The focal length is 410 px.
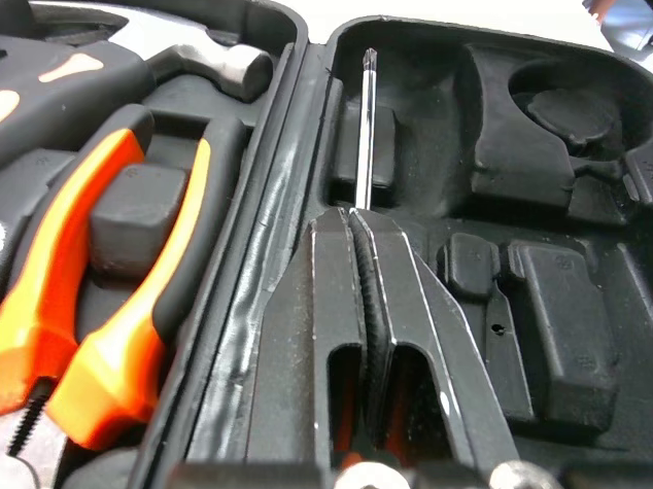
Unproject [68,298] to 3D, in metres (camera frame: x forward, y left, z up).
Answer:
(0.110, 0.071, -0.015)

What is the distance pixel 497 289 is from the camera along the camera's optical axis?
0.405 ft

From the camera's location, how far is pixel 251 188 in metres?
0.120

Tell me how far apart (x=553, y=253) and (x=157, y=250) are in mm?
117

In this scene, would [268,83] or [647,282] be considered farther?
[268,83]

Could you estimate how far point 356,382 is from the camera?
60 millimetres

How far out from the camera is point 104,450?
3.53 inches

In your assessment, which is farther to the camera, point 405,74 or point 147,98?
point 405,74

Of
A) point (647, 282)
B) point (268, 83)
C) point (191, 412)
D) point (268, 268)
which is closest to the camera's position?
point (191, 412)

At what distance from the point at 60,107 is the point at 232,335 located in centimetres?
10.4

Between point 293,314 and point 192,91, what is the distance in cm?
13.3

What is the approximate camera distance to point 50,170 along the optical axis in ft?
0.404

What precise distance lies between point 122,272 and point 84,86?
2.85 inches

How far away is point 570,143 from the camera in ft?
0.535

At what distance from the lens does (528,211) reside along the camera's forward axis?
144 mm

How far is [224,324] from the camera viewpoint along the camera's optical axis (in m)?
0.096

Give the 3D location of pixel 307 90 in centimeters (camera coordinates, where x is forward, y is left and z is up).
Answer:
(14.8, 0.7, 5.7)

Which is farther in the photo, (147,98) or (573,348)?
(147,98)

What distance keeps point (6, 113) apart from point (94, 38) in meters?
0.072

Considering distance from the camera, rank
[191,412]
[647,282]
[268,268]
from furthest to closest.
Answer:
1. [647,282]
2. [268,268]
3. [191,412]

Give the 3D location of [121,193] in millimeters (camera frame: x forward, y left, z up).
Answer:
(122, 63, 16)

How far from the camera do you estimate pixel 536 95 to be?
0.182 meters
